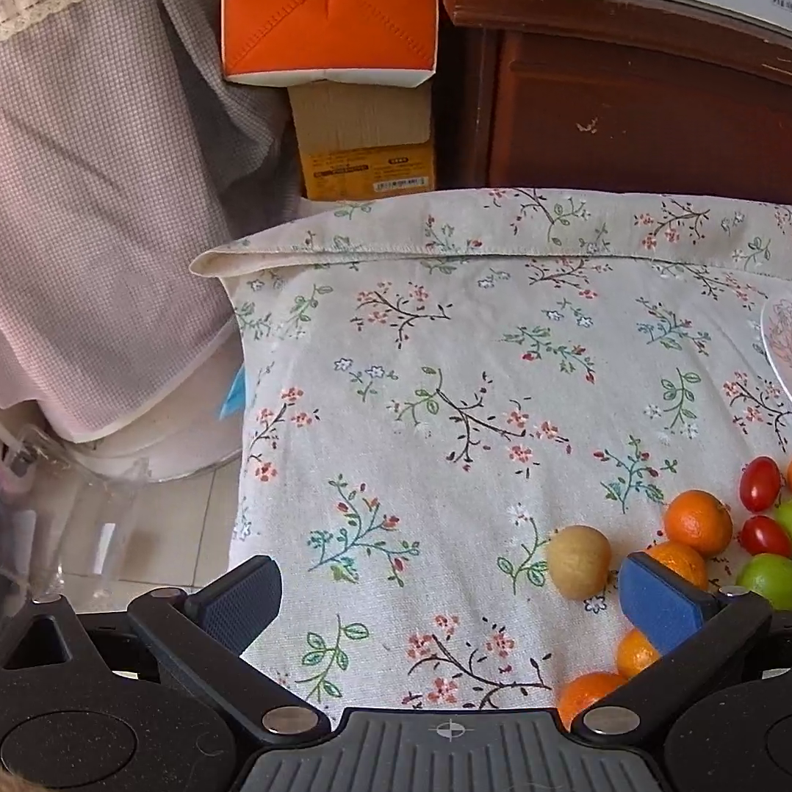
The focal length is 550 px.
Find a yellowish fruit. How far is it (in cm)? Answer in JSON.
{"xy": [576, 552], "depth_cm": 20.4}
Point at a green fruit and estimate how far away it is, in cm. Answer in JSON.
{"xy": [772, 575], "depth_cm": 19.5}
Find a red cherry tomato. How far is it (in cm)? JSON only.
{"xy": [760, 486], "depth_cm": 23.3}
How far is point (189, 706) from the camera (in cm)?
5.9
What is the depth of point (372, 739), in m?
0.058
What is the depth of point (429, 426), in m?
0.265
